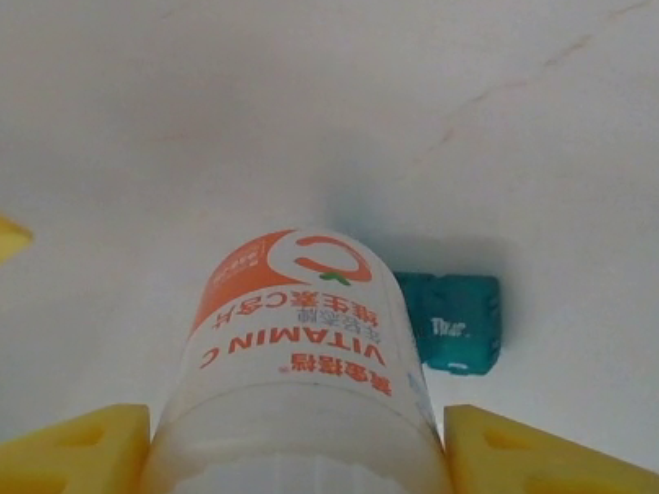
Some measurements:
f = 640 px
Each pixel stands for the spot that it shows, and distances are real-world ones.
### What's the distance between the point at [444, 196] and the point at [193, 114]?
Approx. 15.6 cm.

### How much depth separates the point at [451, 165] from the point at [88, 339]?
Approx. 14.5 cm.

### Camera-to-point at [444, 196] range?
Approx. 29.3 cm.

